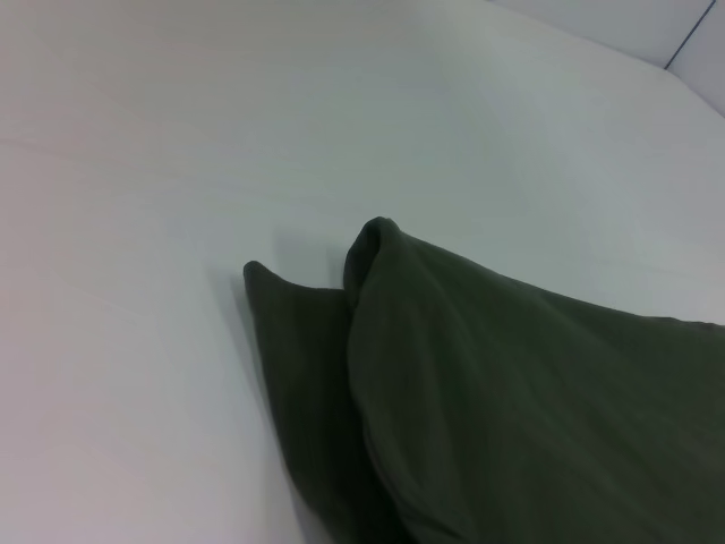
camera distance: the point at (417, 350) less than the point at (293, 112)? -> Yes.
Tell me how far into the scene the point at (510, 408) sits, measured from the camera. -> I'd say 0.291 meters.
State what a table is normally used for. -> A table is normally used for holding things on its flat top.
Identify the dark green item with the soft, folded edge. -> A piece of cloth
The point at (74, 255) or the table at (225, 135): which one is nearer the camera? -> the point at (74, 255)
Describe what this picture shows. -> A piece of dark green fabric with a fold in it lies on a plain, pale surface.
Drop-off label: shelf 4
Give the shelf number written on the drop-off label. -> The label says shelf 4.
